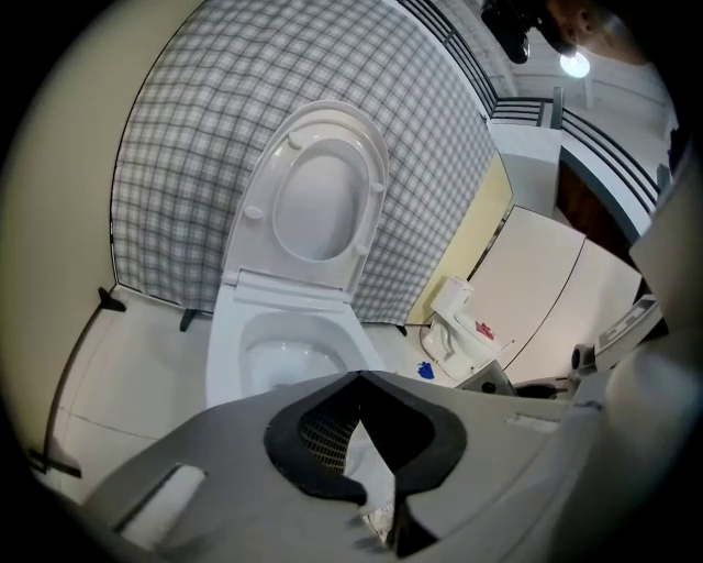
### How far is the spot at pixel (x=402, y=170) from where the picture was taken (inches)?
26.8 in

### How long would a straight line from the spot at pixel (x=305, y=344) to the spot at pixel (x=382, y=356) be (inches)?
28.2 in

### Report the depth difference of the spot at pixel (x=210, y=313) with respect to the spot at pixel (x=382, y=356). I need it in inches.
-14.9 in

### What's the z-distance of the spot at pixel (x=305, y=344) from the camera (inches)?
18.4 in

